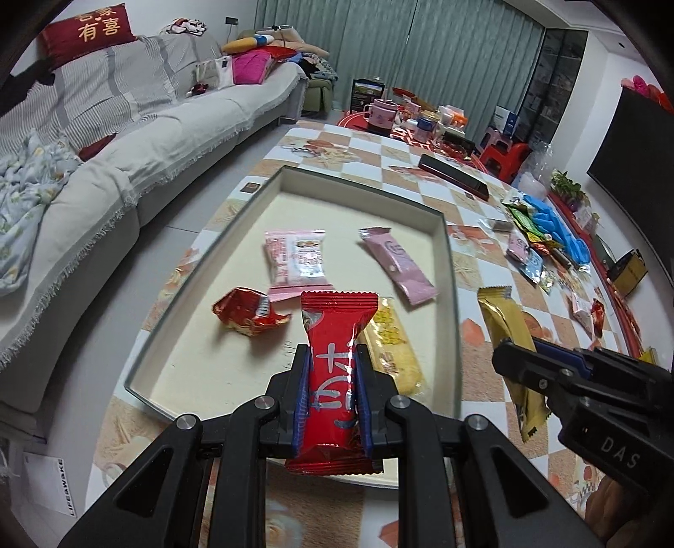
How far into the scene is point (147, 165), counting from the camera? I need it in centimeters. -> around 63.3 centimeters
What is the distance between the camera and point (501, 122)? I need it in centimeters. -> around 197.2 centimeters
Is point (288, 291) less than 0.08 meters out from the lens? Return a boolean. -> false
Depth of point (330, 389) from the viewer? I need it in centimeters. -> around 9.8 centimeters
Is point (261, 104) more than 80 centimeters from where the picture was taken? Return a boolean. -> true
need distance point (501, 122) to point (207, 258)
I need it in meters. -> around 3.245 meters
